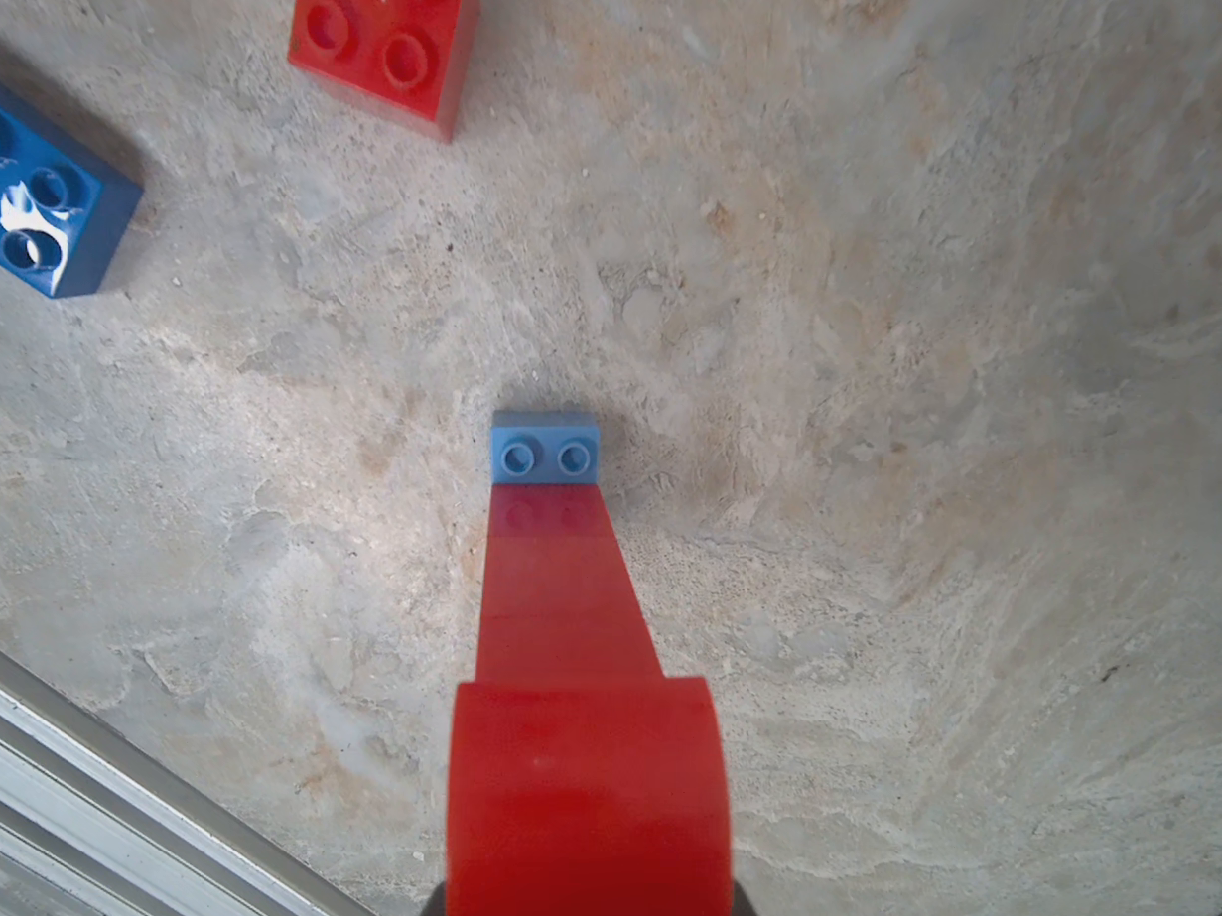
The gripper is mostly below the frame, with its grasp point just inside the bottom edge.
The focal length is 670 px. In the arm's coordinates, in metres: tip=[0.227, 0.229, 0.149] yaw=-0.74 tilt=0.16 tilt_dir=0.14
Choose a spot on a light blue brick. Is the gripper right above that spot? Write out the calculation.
Light blue brick: pixel (545, 453)
Spot straight below the gripper: (548, 539)
Gap right in the image ≈ -0.001 m
Gap up in the image ≈ 0.033 m
Image right, in the arm's axes = (cos(yaw), sin(yaw)) = (cos(-0.74), sin(-0.74)) = (0.738, -0.674)
Image up, in the arm's axes = (-sin(yaw), cos(yaw)) = (0.674, 0.738)
Move = gap right × image right + gap up × image up = -0.001 × (0.738, -0.674) + 0.033 × (0.674, 0.738) = (0.022, 0.025) m
Target = tip + move = (0.227, 0.229) + (0.022, 0.025) = (0.249, 0.254) m
Distance to move = √(0.022² + 0.025²) = 0.033 m
Lined up (within 0.02 m)? 0.033 ≥ 0.02, so no
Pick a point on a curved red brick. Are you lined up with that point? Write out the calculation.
Curved red brick: pixel (587, 797)
Spot straight below the gripper: (548, 539)
Gap right in the image ≈ -0.002 m
Gap up in the image ≈ 0.028 m (measured in the arm's xy plane; from this camera angle, the point appears below the landing spot)
Image right, in the arm's axes = (cos(yaw), sin(yaw)) = (cos(-0.74), sin(-0.74)) = (0.738, -0.674)
Image up, in the arm's axes = (-sin(yaw), cos(yaw)) = (0.674, 0.738)
Move = gap right × image right + gap up × image up = -0.002 × (0.738, -0.674) + 0.028 × (0.674, 0.738) = (0.017, 0.022) m
Target = tip + move = (0.227, 0.229) + (0.017, 0.022) = (0.244, 0.251) m
Distance to move = √(0.017² + 0.022²) = 0.028 m
Lined up (within 0.02 m)? 0.028 ≥ 0.02, so no
